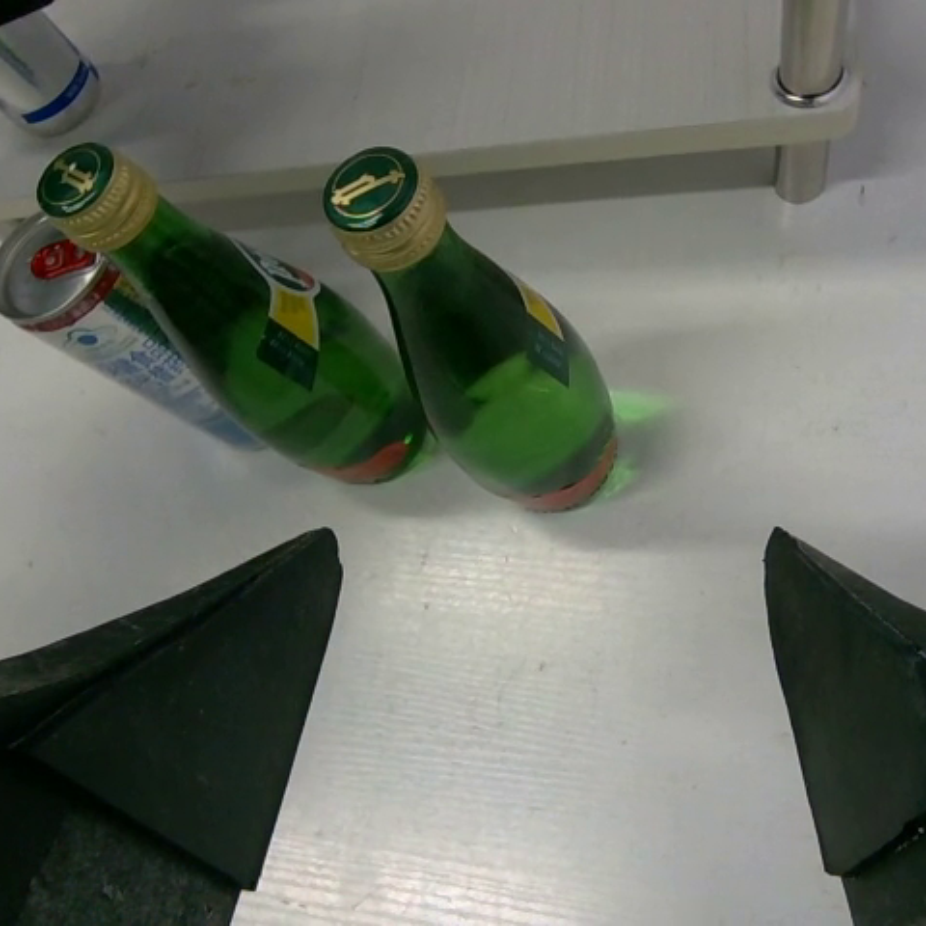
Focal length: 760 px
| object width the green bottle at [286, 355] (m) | 0.05 |
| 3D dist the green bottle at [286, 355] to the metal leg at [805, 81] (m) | 0.23 |
